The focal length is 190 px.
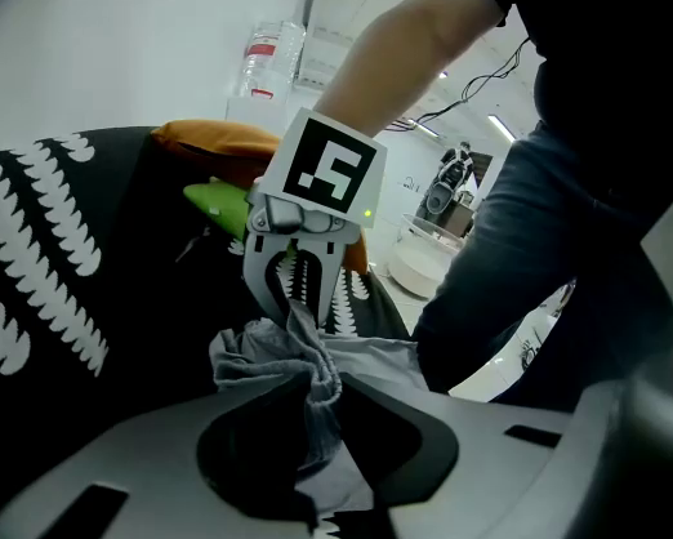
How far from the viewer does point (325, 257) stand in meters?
0.19

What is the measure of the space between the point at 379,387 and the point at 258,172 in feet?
1.34

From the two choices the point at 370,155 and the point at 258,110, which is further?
the point at 258,110

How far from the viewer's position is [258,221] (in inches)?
5.87

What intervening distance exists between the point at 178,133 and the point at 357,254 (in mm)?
436

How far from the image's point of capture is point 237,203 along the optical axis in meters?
0.39

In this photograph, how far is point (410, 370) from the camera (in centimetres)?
31.7

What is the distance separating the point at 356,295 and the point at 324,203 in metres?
0.33

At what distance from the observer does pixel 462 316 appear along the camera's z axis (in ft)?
1.19

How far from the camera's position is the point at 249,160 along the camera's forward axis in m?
0.32

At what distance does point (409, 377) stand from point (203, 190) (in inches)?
22.12

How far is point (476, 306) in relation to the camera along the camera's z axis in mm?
344

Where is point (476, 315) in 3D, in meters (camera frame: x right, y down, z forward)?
(0.280, 0.088, 0.342)

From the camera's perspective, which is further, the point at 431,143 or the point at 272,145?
the point at 431,143

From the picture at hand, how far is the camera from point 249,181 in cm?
37.7

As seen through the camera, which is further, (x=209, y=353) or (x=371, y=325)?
(x=371, y=325)

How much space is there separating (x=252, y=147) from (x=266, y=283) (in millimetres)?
286

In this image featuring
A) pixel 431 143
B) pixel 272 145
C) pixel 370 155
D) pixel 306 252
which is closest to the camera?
pixel 370 155

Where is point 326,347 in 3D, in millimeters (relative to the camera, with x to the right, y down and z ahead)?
(-14, 121, 287)

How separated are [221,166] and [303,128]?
0.34 metres

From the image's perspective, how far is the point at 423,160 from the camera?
12.712ft

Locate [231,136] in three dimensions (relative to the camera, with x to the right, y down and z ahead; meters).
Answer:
(-0.194, -0.258, 0.300)

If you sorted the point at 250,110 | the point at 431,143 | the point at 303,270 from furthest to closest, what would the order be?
1. the point at 431,143
2. the point at 250,110
3. the point at 303,270
